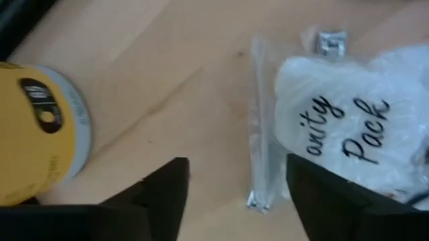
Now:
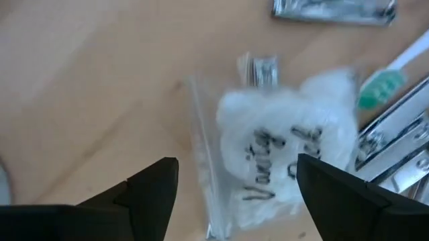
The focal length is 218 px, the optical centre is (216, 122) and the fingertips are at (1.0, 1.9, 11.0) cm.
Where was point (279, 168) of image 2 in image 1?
[334, 140]
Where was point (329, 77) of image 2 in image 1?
[405, 50]
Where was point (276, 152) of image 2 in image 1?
[334, 122]
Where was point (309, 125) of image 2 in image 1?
[374, 97]
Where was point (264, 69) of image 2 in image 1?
[331, 43]
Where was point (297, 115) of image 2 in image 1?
[360, 86]
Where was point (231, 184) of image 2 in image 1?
[279, 153]
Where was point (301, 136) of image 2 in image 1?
[364, 108]
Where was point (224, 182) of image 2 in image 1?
[273, 150]
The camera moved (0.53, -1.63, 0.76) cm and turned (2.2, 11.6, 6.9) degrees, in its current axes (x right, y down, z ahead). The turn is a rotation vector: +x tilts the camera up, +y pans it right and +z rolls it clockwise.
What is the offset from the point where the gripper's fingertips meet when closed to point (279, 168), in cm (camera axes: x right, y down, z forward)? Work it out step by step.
Same point in image 1: (334, 140)
Lens distortion: small
Corrected for the turn = (334, 140) rotated by (-2.2, -11.6, -6.9) degrees = (284, 136)
Parallax in y = 136 - 168 = -32 px
Pixels from centre = 136 - 122 = 14 px
Depth = (focal length * move down - pixels from centre * move ahead) / parallax = (218 * (-1.63) - 14 * 0.76) / (-32) = (-355.34 - 10.64) / (-32) = -365.98 / (-32) = 11.4 cm
Right of the camera = (x - centre x) * depth / focal length = (279 - 216) * 11.4 / 218 = 3.3 cm
Down from the camera = (y - centre y) * depth / focal length = (168 - 122) * 11.4 / 218 = 2.4 cm
Offset = (right, down, depth) - fingertips = (3.3, 2.4, 11.4) - (1.0, 1.9, 11.0) = (2.3, 0.5, 0.4) cm
Is that point where the fingertips would close? maybe
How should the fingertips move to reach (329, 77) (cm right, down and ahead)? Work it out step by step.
Same point in image 1: (405, 50)
Lens distortion: small
Corrected for the turn = (405, 50) rotated by (-2.2, -11.6, -6.9) degrees = (329, 51)
Parallax in y = 51 - 77 = -26 px
Pixels from centre = 51 - 122 = -71 px
Depth = (focal length * move down - pixels from centre * move ahead) / parallax = (218 * (-1.63) - (-71) * 0.76) / (-26) = (-355.34 - (-53.96)) / (-26) = -301.38 / (-26) = 11.6 cm
Right of the camera = (x - centre x) * depth / focal length = (329 - 216) * 11.6 / 218 = 6.0 cm
Down from the camera = (y - centre y) * depth / focal length = (77 - 122) * 11.6 / 218 = -2.4 cm
Offset = (right, down, depth) - fingertips = (6.0, -2.4, 11.6) - (1.0, 1.9, 11.0) = (5.0, -4.3, 0.6) cm
Is that point where the fingertips would close? no
